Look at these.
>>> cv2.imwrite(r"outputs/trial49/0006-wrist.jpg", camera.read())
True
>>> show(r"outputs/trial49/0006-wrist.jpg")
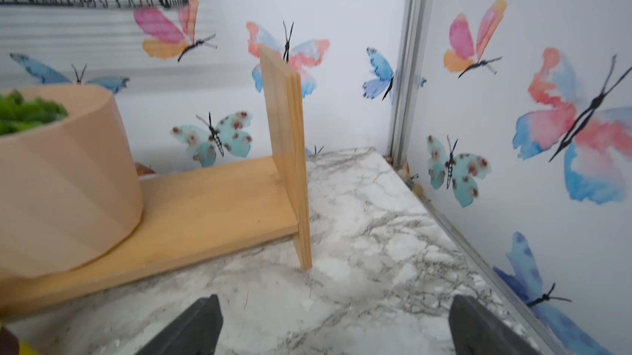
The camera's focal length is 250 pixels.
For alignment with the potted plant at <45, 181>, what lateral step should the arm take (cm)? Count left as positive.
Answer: 19.9
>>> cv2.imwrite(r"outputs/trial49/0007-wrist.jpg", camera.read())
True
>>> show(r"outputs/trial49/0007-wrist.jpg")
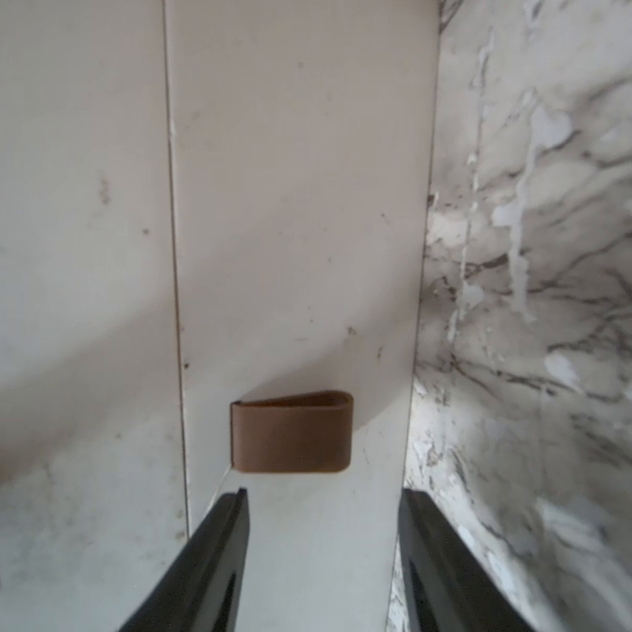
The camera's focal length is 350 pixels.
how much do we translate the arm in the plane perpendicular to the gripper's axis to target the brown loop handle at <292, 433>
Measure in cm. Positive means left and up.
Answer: (0.6, 1.3)
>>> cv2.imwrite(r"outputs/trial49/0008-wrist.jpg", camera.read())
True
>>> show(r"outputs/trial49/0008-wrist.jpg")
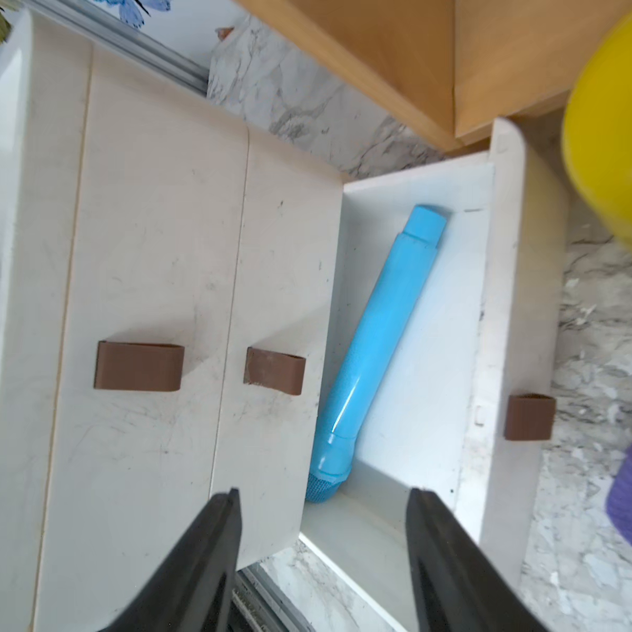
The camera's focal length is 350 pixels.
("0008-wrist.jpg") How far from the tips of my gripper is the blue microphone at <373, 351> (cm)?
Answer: 18.7
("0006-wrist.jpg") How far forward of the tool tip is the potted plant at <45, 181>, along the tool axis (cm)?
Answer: 8.9
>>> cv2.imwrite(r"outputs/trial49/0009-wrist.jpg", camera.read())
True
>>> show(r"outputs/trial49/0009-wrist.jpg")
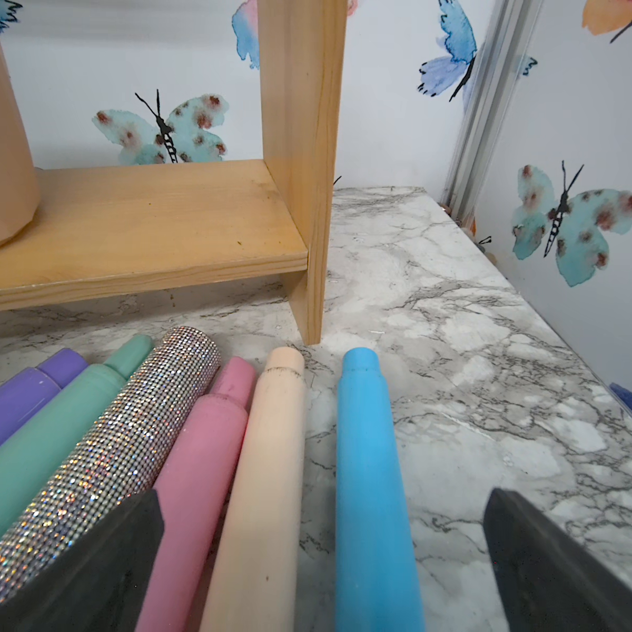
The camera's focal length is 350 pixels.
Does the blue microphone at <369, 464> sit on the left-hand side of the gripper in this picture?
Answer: Nope.
